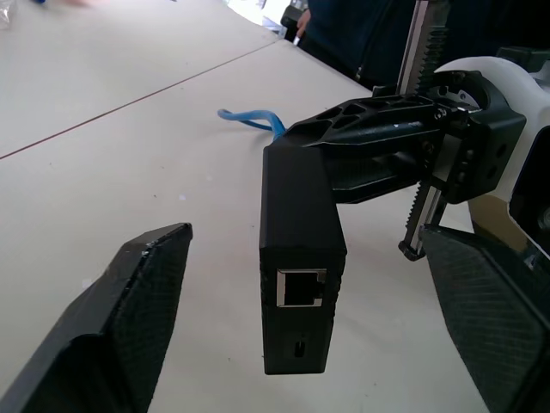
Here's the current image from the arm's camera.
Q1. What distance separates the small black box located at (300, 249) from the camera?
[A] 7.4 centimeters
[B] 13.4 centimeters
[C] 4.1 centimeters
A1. [A]

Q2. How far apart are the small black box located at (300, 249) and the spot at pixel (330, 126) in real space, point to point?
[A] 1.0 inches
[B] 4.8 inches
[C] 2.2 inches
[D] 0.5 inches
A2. [C]

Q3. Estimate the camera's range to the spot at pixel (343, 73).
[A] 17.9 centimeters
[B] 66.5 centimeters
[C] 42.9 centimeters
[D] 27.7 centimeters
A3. [B]

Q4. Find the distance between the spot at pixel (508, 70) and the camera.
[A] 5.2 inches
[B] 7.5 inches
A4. [A]

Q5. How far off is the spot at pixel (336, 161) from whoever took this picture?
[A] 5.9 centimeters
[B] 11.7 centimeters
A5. [B]

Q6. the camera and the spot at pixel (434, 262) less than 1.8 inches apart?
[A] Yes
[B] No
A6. [B]

